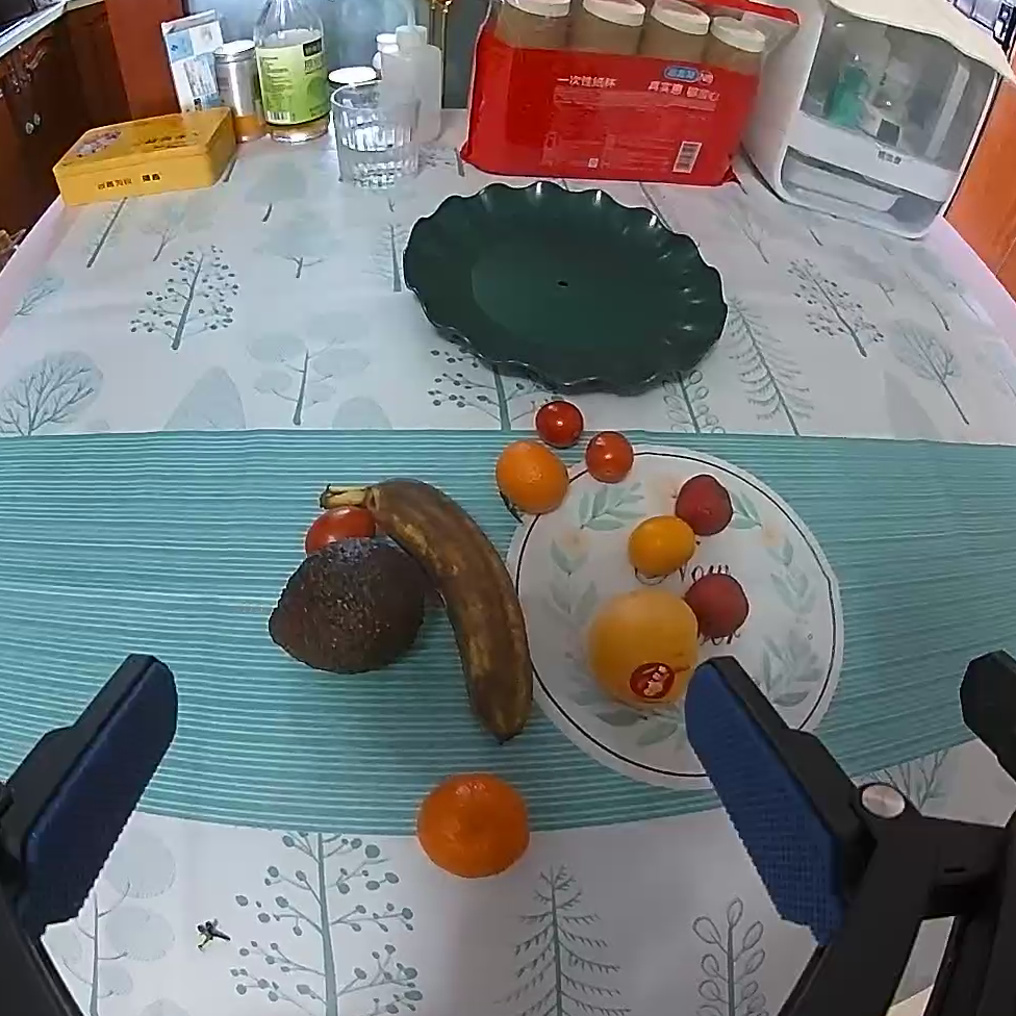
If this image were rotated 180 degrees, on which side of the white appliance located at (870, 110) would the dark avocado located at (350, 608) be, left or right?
right
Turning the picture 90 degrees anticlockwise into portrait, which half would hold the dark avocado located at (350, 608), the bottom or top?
bottom
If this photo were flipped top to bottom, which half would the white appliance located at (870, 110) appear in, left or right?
right
